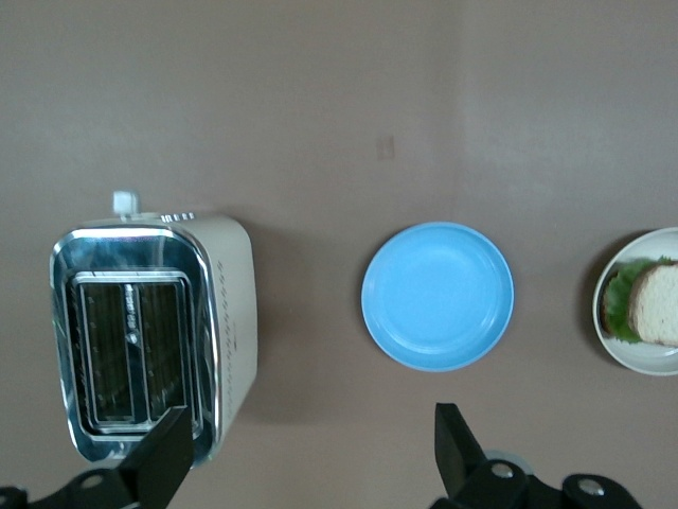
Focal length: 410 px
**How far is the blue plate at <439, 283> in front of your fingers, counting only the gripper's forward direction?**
The blue plate at <439, 283> is 0.383 m ahead.

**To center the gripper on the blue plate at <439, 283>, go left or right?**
right

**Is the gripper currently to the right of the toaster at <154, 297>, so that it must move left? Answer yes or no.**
yes

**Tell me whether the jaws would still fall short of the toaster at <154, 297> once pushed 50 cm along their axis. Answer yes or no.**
no

